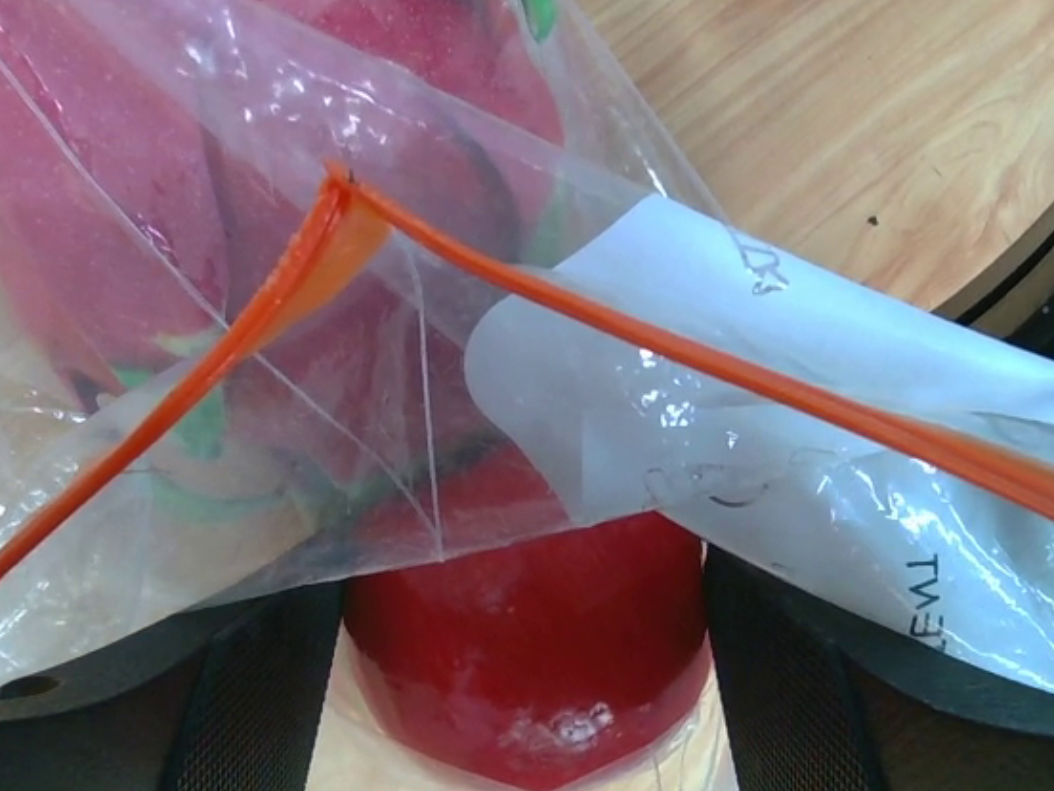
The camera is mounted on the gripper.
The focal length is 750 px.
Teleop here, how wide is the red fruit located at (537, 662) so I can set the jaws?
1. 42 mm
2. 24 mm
1
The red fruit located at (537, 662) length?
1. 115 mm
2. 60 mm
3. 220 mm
2
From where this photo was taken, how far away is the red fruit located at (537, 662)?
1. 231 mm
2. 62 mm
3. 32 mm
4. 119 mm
4
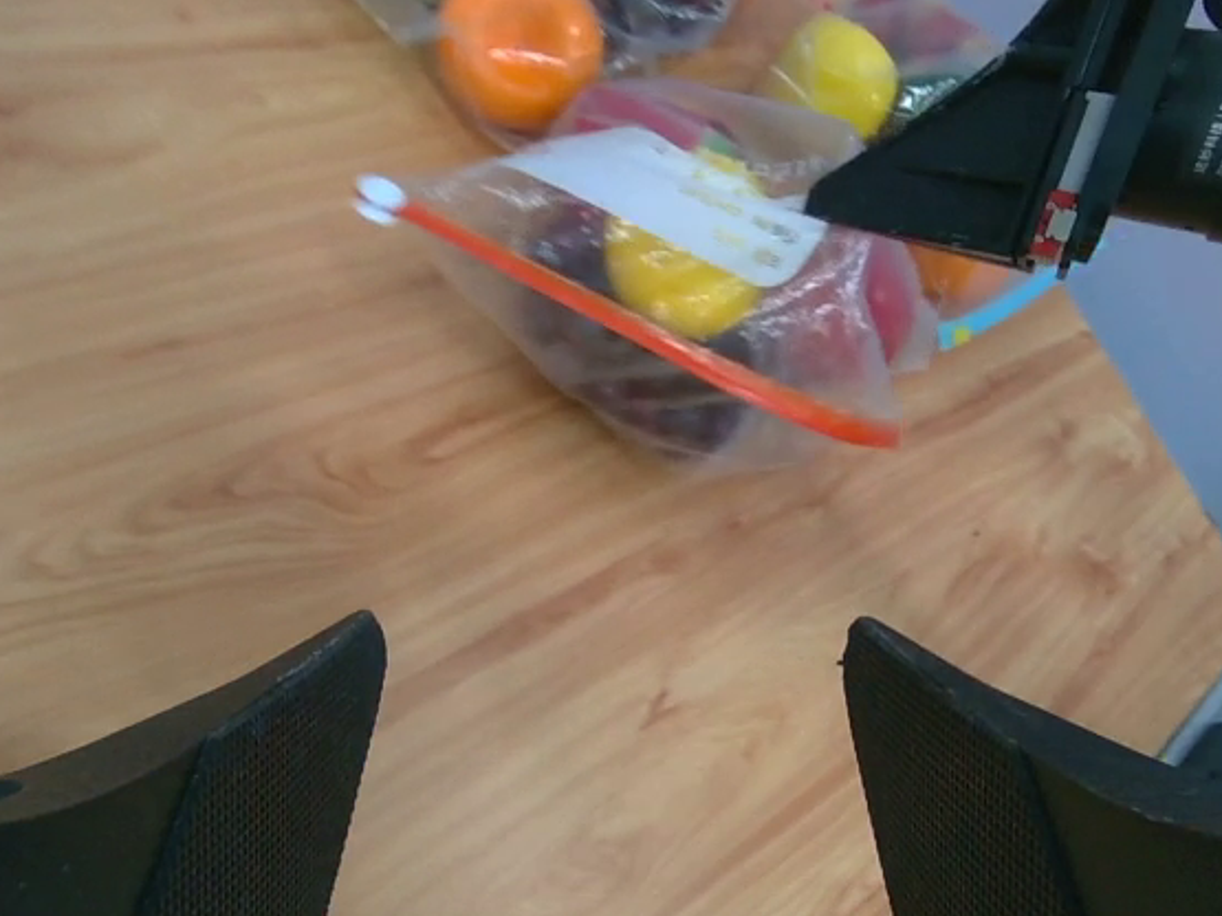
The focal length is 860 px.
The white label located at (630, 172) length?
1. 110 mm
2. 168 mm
1
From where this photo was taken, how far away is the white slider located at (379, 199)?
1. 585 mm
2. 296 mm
2
